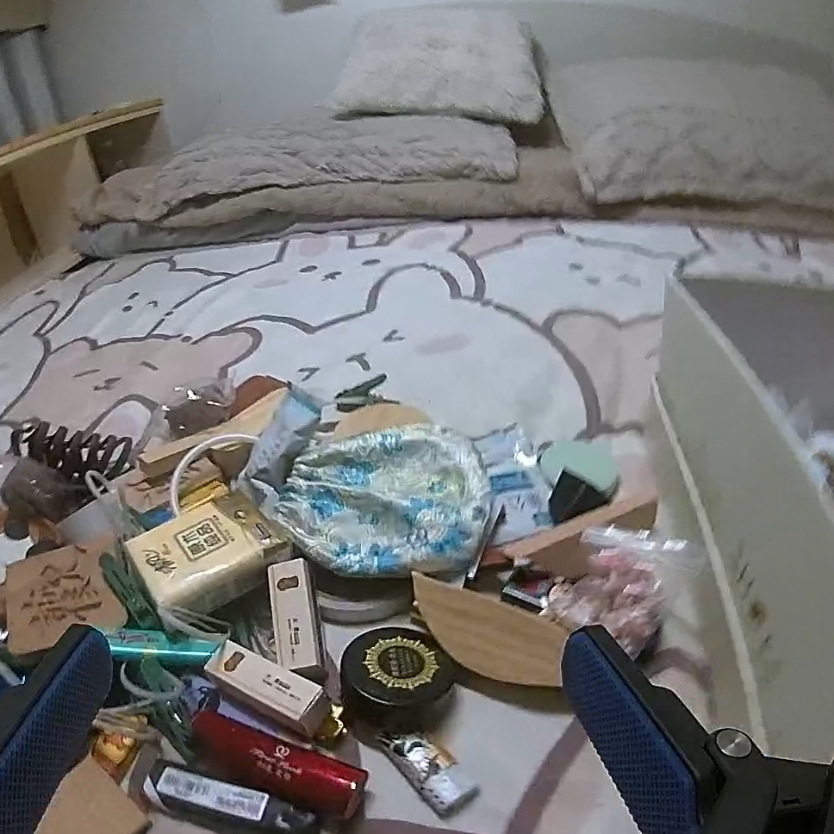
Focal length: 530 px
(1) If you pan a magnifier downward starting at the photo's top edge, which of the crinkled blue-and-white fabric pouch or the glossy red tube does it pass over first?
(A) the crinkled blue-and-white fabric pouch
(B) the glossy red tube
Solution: (A) the crinkled blue-and-white fabric pouch
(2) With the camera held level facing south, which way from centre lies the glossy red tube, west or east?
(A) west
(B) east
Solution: (B) east
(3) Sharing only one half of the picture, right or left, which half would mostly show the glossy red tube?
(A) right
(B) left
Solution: (B) left
